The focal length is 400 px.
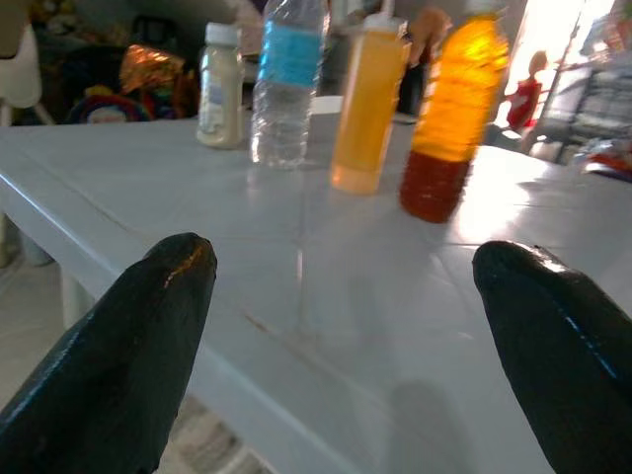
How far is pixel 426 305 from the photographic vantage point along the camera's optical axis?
0.250 meters

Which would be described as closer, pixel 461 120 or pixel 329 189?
pixel 461 120

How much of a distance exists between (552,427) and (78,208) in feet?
1.005

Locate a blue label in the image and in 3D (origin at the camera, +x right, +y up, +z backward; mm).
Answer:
[287, 80], at (-28, 149, -398)

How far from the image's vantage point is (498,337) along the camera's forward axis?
9.2 centimetres

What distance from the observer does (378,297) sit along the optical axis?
24.9 cm

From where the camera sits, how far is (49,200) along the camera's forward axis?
0.290 metres

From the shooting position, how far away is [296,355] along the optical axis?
19.3 centimetres

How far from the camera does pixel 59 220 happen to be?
26.7cm

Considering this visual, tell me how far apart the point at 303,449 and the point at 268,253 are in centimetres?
14.3

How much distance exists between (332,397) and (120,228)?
0.610 ft

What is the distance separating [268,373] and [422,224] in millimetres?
241

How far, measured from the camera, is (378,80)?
14.40 inches

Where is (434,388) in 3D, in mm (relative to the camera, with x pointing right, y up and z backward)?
(55, -74, -187)

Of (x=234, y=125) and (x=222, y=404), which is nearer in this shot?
(x=222, y=404)

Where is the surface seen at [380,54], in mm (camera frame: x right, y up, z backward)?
(58, 157, -357)

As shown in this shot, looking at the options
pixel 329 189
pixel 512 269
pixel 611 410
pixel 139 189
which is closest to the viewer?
pixel 611 410

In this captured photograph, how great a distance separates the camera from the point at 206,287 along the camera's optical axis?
0.096 m
